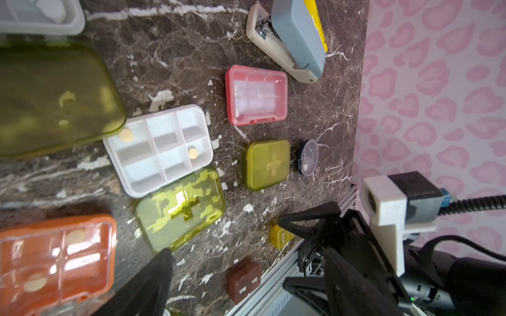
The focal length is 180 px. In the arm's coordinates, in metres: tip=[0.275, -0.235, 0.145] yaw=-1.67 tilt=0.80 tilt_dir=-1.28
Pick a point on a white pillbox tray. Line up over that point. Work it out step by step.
White pillbox tray: pixel (151, 160)
Spot straight below the gripper: (160, 189)
Error right in the picture ≈ -0.008 m
Error up in the picture ≈ 0.031 m
Picture right, in the arm's axes = (cos(yaw), sin(yaw)) = (cos(-1.67), sin(-1.67)) = (-0.099, -0.995)
Picture up, in the arm's axes = (-sin(yaw), cos(yaw)) = (0.995, -0.099)
Move = error right × picture right + error up × picture up = -0.008 × (-0.099, -0.995) + 0.031 × (0.995, -0.099) = (0.032, 0.005) m
Target = tip + move = (0.275, -0.235) + (0.032, 0.005) = (0.307, -0.230) m
Length of the move = √(0.032² + 0.005²) = 0.032 m
Lined up to begin with (within 0.02 m)? 0.032 ≥ 0.02, so no
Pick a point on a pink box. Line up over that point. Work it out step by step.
Pink box: pixel (257, 88)
Spot straight below the gripper: (160, 189)
Error right in the picture ≈ 0.122 m
Error up in the picture ≈ 0.107 m
Picture right, in the arm's axes = (cos(yaw), sin(yaw)) = (cos(-1.67), sin(-1.67)) = (-0.099, -0.995)
Picture up, in the arm's axes = (-sin(yaw), cos(yaw)) = (0.995, -0.099)
Move = error right × picture right + error up × picture up = 0.122 × (-0.099, -0.995) + 0.107 × (0.995, -0.099) = (0.094, -0.132) m
Target = tip + move = (0.275, -0.235) + (0.094, -0.132) = (0.369, -0.367) m
Length of the move = √(0.094² + (-0.132)²) = 0.162 m
Lined up to begin with (within 0.02 m)? 0.162 ≥ 0.02, so no
